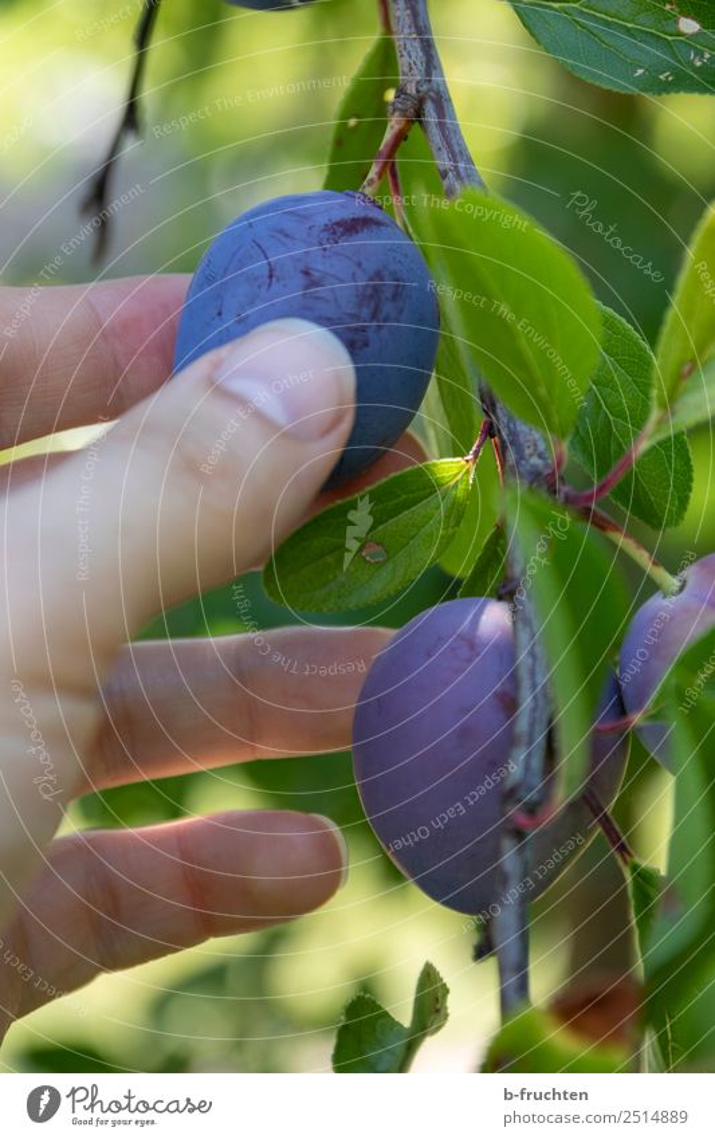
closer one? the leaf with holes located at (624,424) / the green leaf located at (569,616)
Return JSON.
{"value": "green leaf"}
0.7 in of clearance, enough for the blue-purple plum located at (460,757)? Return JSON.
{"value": false}
